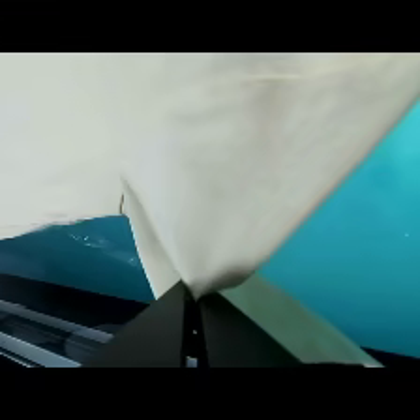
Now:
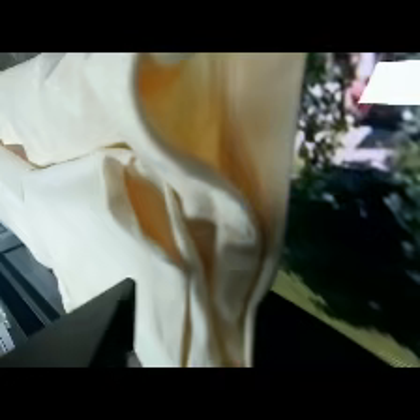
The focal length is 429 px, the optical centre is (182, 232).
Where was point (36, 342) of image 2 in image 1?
on the gripper
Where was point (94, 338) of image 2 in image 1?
on the gripper
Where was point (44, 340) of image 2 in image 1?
on the gripper
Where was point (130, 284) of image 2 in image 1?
on the gripper
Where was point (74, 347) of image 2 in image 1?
on the gripper
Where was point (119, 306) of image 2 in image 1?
on the gripper
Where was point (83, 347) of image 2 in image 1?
on the gripper
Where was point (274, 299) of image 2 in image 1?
on the gripper
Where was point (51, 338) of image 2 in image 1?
on the gripper
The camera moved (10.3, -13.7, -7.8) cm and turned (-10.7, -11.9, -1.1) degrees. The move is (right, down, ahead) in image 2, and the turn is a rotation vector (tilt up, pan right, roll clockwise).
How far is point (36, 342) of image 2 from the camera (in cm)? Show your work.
Same point in image 1: it moves with the camera, so can't triangulate
Estimated depth ≈ 10.9 cm
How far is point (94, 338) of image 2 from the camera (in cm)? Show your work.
Same point in image 1: it moves with the camera, so can't triangulate
Estimated depth ≈ 11.7 cm
